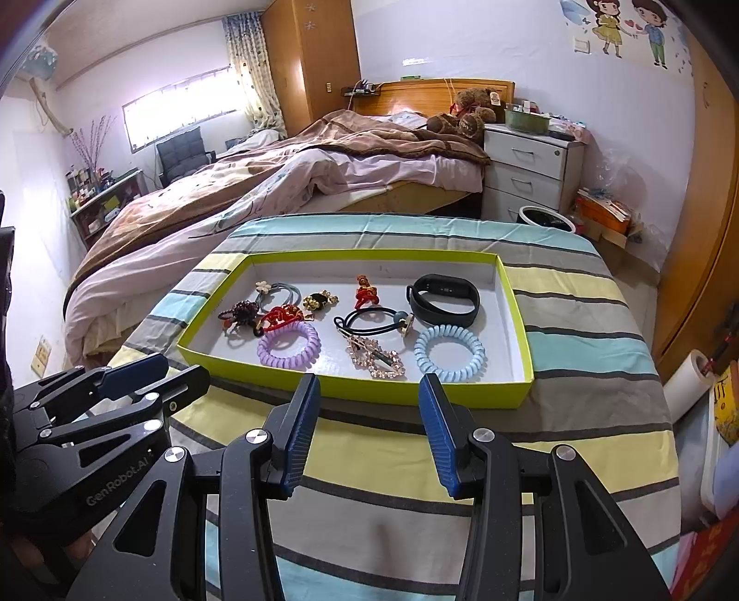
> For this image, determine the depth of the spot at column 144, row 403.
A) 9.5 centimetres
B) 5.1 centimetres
A
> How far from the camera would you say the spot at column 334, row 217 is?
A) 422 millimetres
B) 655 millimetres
A
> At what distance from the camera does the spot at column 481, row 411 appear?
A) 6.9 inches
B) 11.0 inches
A
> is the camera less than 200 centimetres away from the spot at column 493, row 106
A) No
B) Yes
B
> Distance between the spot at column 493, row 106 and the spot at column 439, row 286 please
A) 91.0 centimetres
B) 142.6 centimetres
B
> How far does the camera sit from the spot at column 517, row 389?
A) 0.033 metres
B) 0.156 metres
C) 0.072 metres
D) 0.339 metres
B
